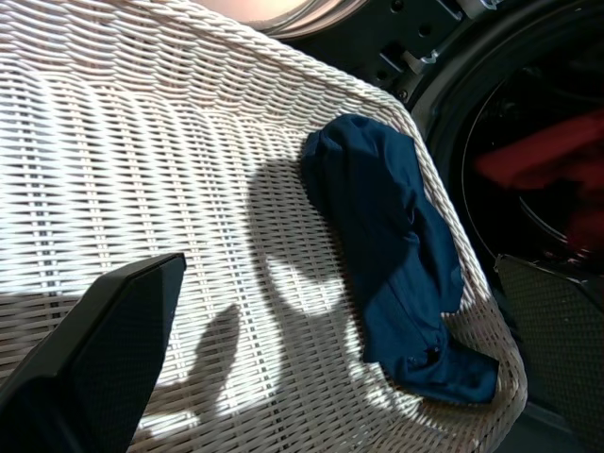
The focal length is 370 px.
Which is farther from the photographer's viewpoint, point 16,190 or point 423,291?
point 423,291

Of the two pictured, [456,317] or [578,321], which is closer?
[578,321]

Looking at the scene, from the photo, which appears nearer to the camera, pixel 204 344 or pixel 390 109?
pixel 204 344

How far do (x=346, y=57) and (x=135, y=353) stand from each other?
342 mm

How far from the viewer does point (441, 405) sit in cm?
31.5

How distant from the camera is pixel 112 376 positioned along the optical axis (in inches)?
2.84

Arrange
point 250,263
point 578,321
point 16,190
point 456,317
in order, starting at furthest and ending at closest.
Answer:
1. point 456,317
2. point 250,263
3. point 16,190
4. point 578,321

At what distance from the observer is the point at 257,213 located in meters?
0.284

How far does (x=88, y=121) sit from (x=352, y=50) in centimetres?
23.9

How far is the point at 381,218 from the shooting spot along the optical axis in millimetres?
306

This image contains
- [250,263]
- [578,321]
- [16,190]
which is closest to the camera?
[578,321]

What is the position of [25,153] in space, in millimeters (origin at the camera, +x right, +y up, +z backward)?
(-146, 40, -192)

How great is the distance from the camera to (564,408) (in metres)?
0.077

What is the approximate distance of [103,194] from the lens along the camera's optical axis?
8.35 inches

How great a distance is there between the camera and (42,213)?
188mm

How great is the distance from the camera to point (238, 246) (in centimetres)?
26.1

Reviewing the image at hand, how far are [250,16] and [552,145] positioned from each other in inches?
13.17

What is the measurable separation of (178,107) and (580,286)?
26.2cm

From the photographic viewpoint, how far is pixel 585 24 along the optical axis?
0.928ft

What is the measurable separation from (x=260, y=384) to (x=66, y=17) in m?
0.238

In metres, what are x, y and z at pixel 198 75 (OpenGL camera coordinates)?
(-0.073, 0.109, -0.261)

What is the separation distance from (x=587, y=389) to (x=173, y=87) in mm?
272

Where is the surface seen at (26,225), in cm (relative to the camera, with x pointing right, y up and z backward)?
(-13.7, 0.2, -18.1)
